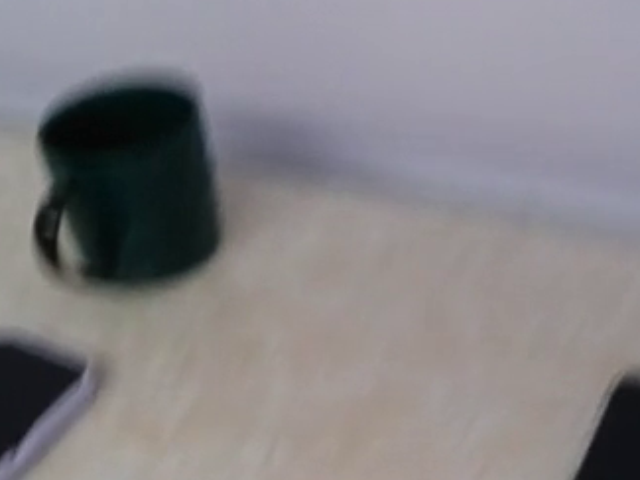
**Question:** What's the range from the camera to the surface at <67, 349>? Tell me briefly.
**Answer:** Estimated at 51.6 cm.

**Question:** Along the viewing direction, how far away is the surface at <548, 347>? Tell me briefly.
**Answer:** Somewhere near 47.6 cm.

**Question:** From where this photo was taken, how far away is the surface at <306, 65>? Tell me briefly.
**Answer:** About 61.2 cm from the camera.

